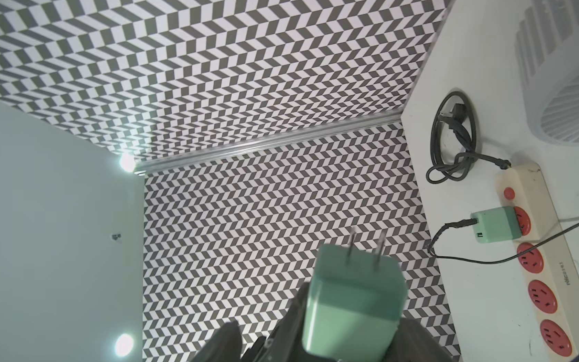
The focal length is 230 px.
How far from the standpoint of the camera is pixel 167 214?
790 mm

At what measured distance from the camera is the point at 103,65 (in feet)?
1.527

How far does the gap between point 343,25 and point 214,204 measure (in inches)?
23.08

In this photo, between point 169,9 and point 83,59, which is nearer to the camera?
point 169,9

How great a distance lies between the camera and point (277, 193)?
29.21 inches

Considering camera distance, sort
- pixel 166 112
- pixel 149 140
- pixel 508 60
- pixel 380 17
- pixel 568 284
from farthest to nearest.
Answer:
pixel 149 140
pixel 166 112
pixel 380 17
pixel 508 60
pixel 568 284

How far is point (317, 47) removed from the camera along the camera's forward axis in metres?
0.501

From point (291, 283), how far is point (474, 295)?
1.455ft

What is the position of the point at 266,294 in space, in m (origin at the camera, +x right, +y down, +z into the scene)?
(-0.068, 0.321, 0.681)

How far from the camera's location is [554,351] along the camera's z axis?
0.242 meters

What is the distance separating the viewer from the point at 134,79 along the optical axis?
50.9 cm

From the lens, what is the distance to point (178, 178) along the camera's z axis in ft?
2.659

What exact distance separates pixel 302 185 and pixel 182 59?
43.0cm

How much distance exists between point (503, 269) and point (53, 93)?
35.03 inches

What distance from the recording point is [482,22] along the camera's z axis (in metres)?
0.338

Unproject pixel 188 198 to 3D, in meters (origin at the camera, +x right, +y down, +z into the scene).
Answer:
(-0.336, 0.060, 0.790)

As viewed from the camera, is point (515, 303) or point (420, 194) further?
point (420, 194)

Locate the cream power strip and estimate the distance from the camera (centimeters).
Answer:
(561,266), 24.0 centimeters
